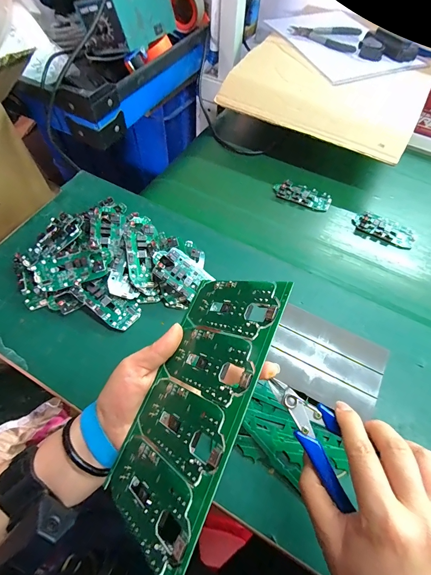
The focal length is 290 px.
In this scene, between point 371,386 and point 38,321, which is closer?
point 371,386

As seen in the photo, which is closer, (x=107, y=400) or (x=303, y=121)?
(x=107, y=400)

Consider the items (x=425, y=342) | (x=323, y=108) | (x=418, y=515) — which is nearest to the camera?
(x=418, y=515)

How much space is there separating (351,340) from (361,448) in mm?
182

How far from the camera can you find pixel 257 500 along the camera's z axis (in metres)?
0.29

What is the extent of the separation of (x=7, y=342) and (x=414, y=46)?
841 millimetres

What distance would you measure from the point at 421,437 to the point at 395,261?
9.71 inches

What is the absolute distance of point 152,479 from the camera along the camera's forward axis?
20.3cm

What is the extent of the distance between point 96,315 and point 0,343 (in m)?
0.12

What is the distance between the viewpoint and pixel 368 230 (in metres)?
0.47

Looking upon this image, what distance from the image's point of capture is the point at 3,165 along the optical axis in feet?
1.75

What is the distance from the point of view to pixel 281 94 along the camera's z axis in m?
0.52

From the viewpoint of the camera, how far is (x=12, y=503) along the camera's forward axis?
0.771ft

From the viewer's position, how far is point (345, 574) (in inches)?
7.22

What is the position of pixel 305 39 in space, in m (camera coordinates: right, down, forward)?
(0.183, -0.505, 0.596)

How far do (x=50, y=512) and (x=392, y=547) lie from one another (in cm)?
23.1

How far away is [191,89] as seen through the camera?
2.436 feet

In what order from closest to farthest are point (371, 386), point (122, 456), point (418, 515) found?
point (418, 515) < point (122, 456) < point (371, 386)

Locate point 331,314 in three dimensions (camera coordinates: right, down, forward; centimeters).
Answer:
(15.6, 3.6, 39.3)

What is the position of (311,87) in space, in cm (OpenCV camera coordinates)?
(17.0, -35.3, 51.8)

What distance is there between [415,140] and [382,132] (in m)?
0.20

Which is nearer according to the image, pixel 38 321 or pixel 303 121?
pixel 38 321

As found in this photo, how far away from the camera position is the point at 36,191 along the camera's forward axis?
60.6 centimetres
